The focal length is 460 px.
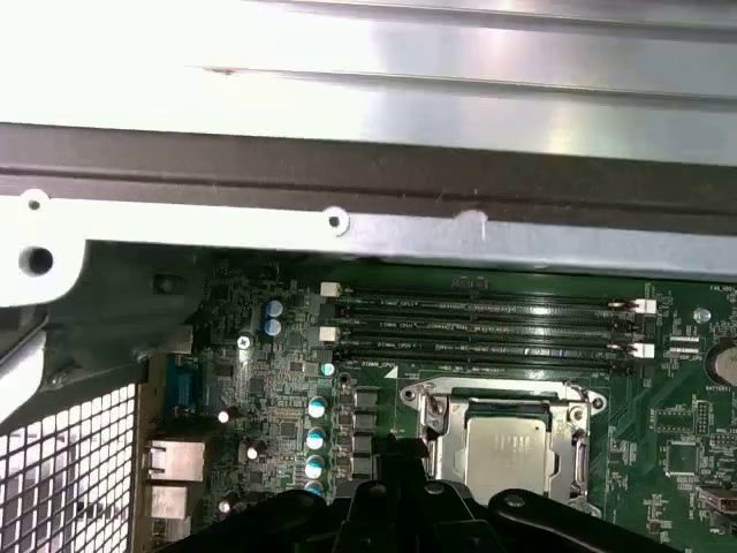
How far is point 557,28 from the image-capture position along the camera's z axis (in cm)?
24.7

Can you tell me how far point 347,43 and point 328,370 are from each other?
17.3 centimetres

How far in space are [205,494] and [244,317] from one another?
3.44 inches

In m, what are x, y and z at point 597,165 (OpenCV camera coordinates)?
(0.038, -0.020, 0.076)

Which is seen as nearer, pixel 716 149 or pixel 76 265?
pixel 76 265

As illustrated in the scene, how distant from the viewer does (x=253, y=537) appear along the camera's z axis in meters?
0.092

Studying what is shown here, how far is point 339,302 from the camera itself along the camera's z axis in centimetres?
21.4

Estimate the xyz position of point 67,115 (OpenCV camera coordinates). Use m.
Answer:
(-0.160, -0.089, 0.239)

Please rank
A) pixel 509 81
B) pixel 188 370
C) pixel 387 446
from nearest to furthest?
1. pixel 387 446
2. pixel 188 370
3. pixel 509 81

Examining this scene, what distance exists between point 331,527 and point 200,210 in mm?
76

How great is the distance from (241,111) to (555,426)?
0.228 m

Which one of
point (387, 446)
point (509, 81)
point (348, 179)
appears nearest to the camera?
point (348, 179)

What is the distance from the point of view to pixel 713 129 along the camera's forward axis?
0.247 meters

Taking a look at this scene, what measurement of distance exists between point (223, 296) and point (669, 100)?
26.1 centimetres

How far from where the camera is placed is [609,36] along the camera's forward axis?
24.8 centimetres

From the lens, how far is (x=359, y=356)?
0.222m

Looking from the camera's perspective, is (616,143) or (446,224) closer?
(446,224)

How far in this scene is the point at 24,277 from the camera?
76 mm

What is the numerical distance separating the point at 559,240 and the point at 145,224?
0.229ft

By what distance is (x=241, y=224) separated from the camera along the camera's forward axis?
76mm

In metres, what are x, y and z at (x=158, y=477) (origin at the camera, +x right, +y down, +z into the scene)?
(-0.089, 0.083, 0.192)

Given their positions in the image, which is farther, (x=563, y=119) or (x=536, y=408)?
(x=563, y=119)

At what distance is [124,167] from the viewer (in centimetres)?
7.5
